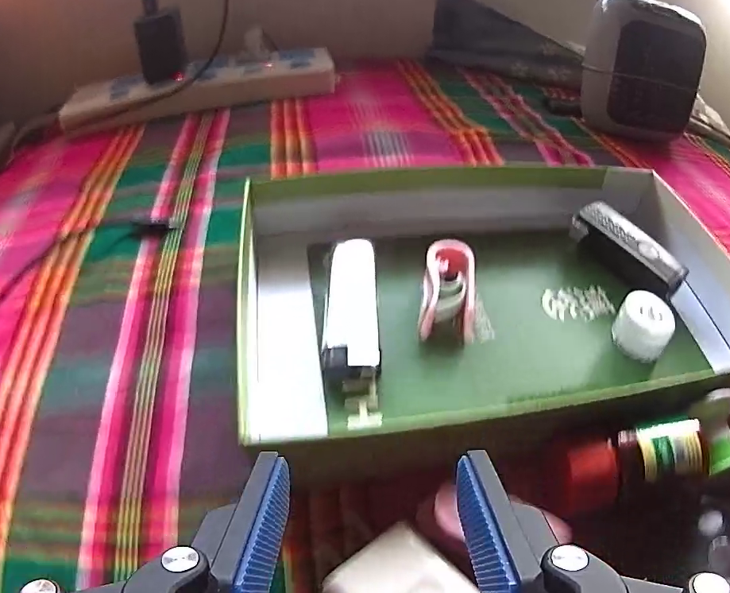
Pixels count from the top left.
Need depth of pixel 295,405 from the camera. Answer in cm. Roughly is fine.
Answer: 18 cm
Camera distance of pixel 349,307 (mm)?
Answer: 204 mm
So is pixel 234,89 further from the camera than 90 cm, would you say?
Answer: No
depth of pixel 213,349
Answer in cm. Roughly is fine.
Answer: 20 cm
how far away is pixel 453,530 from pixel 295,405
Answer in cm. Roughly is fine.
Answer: 8 cm
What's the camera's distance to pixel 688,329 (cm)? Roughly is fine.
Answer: 21 cm
